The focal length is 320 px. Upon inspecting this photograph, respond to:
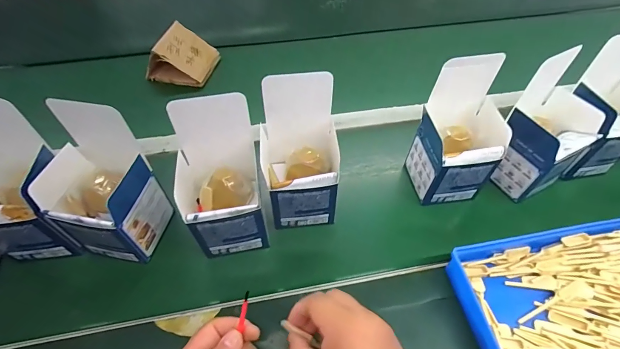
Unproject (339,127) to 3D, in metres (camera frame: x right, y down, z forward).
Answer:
(0.048, -0.078, 0.535)

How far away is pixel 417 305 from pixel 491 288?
9.1 cm

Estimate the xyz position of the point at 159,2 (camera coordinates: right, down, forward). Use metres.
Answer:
(-0.517, -0.592, 1.115)

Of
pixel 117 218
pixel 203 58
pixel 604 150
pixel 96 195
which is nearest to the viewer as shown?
pixel 117 218

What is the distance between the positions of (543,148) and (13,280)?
0.664 metres

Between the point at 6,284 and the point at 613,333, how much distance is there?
2.242 ft

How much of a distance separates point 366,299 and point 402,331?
0.086 m

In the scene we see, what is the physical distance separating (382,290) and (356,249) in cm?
12.0

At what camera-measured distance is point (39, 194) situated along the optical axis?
0.348 m

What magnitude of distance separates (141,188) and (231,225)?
112 mm

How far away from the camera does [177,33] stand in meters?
0.612

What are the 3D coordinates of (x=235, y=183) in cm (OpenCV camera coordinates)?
(-8.8, 1.0, 38.3)

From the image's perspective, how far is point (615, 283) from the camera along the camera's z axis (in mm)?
360

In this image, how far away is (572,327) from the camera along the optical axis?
0.346 m

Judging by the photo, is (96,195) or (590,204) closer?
(96,195)

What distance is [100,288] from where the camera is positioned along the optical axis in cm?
39.8

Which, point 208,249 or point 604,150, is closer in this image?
point 208,249

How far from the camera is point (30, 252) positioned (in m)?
0.382

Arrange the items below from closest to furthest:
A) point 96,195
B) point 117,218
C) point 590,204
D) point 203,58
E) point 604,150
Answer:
point 117,218
point 96,195
point 604,150
point 590,204
point 203,58

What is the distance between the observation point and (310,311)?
0.977 ft

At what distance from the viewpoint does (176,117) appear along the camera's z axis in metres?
0.338

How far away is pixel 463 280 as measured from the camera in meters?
0.357
